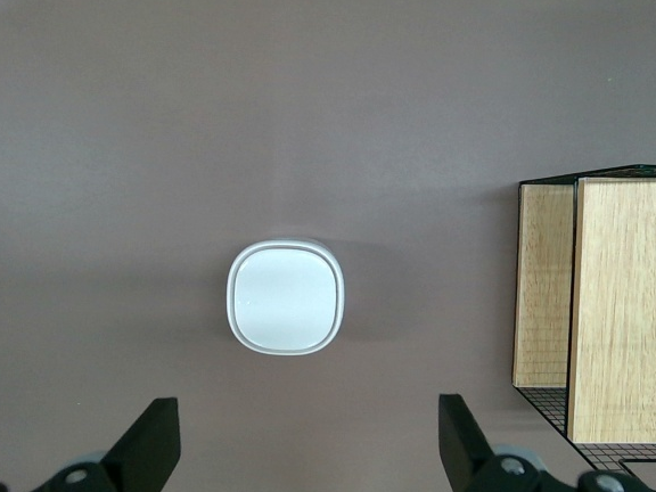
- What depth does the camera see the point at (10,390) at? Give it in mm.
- Around 657mm.
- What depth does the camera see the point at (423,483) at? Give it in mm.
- Around 656mm.
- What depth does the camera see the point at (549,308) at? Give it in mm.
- Around 609mm.
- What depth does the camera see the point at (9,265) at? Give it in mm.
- Around 642mm.
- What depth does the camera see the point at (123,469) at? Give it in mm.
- Around 107mm.
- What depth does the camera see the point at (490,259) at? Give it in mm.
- Around 624mm.
